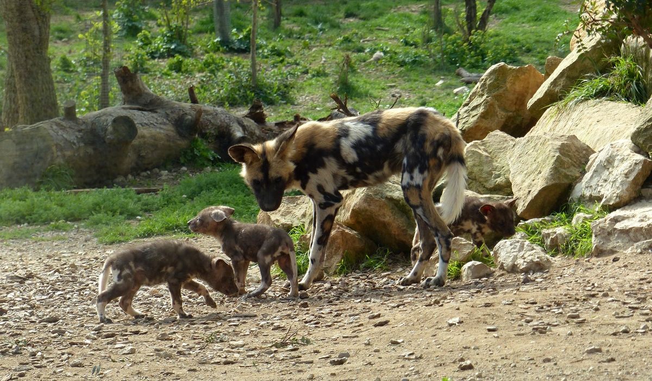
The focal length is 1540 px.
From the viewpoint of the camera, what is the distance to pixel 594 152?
15.9m

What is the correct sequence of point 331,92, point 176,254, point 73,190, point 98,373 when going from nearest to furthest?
1. point 98,373
2. point 176,254
3. point 73,190
4. point 331,92

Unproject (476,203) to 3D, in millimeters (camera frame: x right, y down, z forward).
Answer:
(1536, 130, 15727)

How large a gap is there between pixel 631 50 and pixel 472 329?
8.63 m

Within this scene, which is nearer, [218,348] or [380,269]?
[218,348]

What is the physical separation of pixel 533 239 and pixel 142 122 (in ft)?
43.4

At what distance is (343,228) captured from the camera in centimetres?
1558

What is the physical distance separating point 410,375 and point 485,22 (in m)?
32.4

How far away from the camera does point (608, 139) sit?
638 inches

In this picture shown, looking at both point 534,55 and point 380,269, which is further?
point 534,55

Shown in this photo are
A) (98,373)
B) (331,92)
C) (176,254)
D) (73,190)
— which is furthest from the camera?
(331,92)

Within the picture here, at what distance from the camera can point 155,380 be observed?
8.92m

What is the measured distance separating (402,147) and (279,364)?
16.2 ft

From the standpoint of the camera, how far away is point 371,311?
38.8 feet

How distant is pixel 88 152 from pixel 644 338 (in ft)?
58.9

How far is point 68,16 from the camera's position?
5128cm

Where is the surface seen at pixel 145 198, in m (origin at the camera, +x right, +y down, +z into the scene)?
(-2.74, 0.13, 23.45)

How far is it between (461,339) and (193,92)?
69.0ft

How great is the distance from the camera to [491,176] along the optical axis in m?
17.3

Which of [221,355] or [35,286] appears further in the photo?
[35,286]

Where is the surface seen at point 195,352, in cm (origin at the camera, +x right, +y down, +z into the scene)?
(-85, 106, 1009)

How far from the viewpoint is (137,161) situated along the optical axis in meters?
26.8

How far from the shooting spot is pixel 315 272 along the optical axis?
571 inches
